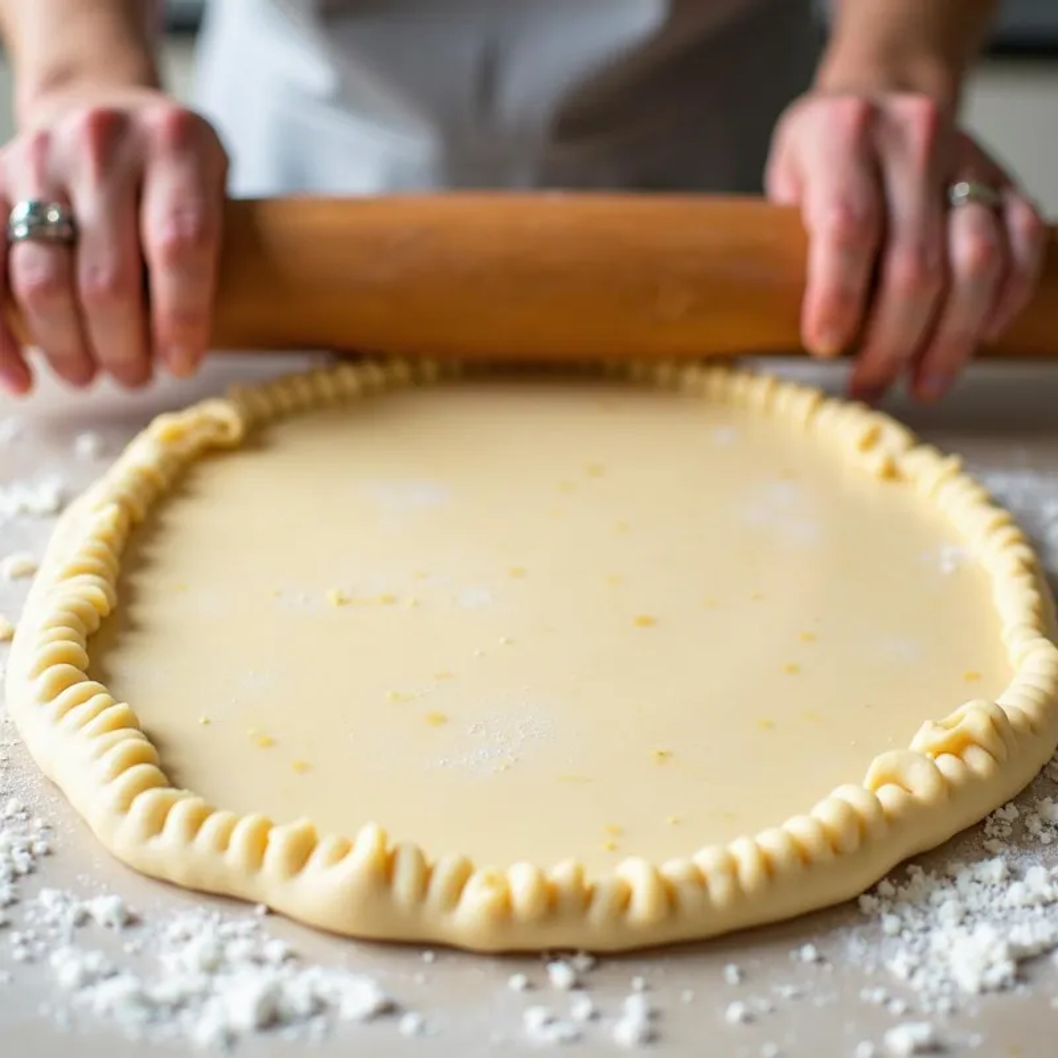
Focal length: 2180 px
Query: Please report the distance between the lens and the silver ring @ (41, 222).
Result: Around 26.6 inches.
Query: Work out which of the spot at pixel (519, 312) and the spot at pixel (468, 858) is closer to the camera.
Result: The spot at pixel (468, 858) is nearer the lens.
Query: Along the viewing direction, how far away is the spot at pixel (583, 298)?
Result: Depth: 28.2 inches.
Query: camera to the spot at pixel (906, 159) distance pls
Result: Its depth is about 28.4 inches.
